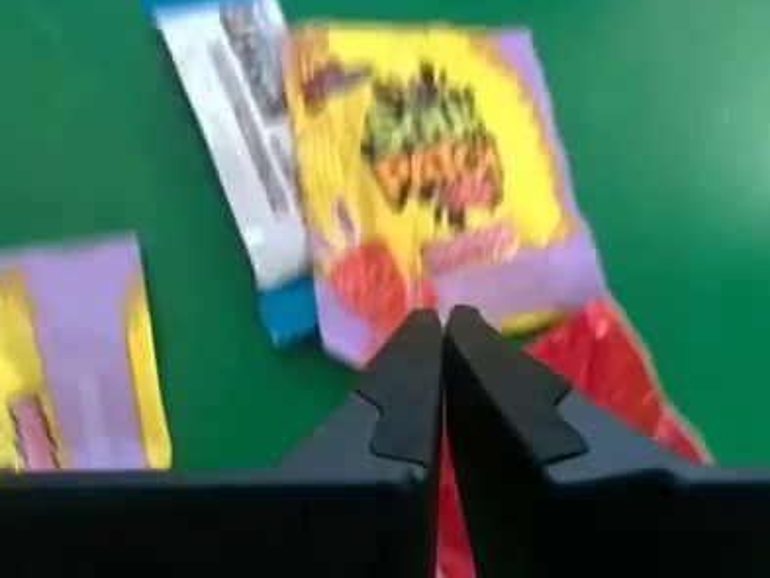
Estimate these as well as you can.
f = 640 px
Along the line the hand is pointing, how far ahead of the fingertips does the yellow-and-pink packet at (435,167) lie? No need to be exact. Still 2 inches.
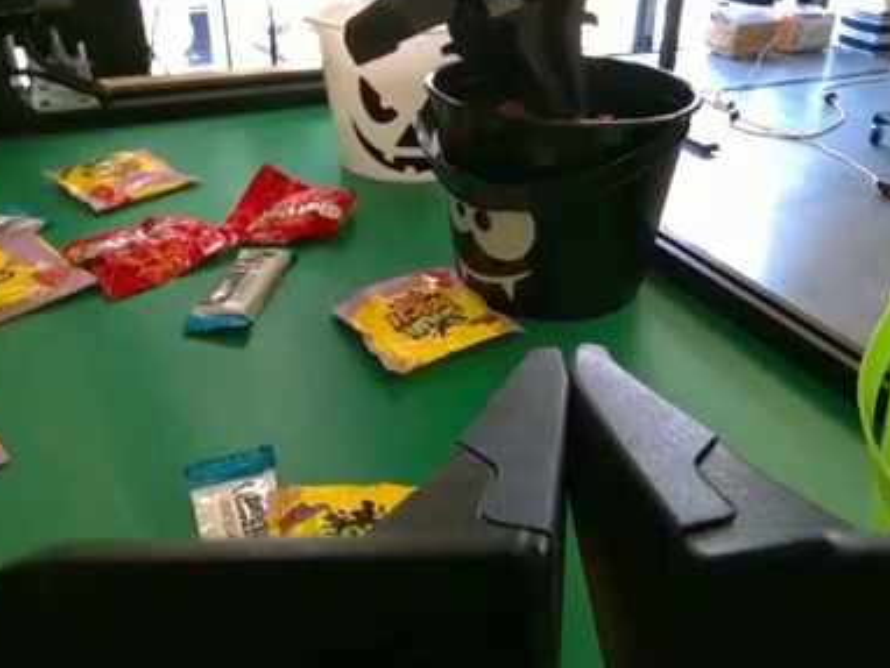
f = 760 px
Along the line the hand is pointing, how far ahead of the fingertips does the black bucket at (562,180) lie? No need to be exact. Still 10 inches.
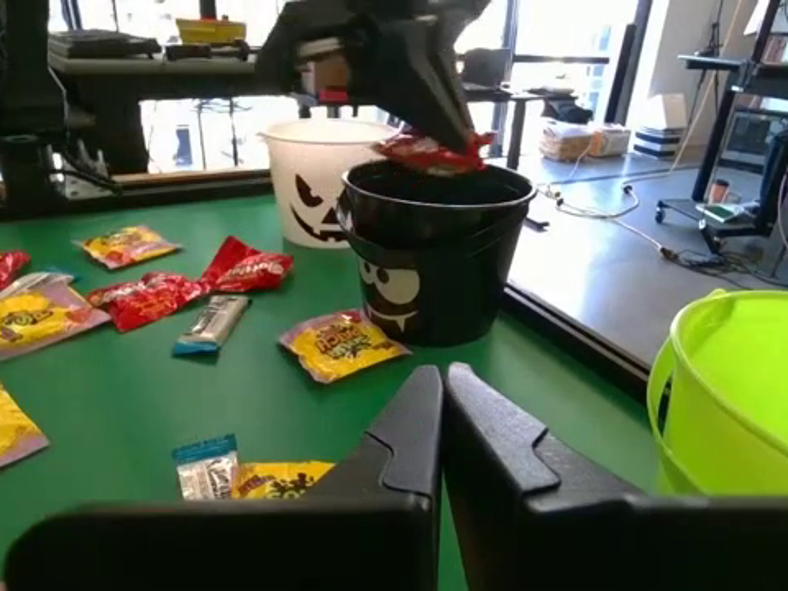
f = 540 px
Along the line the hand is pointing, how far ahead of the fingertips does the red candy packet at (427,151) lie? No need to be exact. Still 10 inches.
